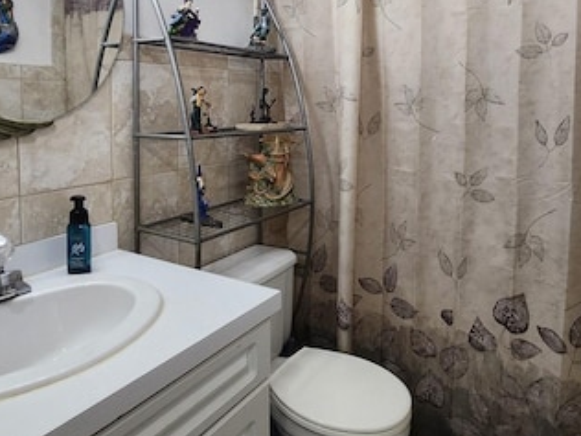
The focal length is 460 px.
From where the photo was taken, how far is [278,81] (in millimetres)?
1808

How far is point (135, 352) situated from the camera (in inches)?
32.4

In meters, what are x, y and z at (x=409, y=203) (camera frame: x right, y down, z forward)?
(0.41, -0.07, 1.64)

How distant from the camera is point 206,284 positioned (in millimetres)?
1110

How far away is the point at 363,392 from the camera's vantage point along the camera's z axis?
4.79ft

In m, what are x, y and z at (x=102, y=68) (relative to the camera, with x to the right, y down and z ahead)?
(-0.52, -0.42, 1.21)

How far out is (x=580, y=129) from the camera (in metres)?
1.32

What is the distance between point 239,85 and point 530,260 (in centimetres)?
112

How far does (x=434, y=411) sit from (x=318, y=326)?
1.61 feet

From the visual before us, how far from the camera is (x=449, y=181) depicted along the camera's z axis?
154 centimetres

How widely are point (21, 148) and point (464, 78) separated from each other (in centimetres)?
129

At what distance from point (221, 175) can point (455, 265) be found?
2.80 feet

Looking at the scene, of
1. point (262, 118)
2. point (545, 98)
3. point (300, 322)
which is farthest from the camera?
point (300, 322)

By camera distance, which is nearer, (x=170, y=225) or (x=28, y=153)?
(x=28, y=153)

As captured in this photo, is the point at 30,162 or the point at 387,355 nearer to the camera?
the point at 30,162

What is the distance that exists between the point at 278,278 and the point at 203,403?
727 mm

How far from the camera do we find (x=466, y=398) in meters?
1.70

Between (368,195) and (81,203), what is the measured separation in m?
0.99

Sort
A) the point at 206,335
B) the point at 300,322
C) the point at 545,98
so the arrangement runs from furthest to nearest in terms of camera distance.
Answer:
the point at 300,322, the point at 545,98, the point at 206,335

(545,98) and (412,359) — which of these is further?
(412,359)

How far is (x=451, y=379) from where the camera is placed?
67.5 inches

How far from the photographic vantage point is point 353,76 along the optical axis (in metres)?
1.53

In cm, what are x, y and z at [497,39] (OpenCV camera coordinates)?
(64, -56, 137)
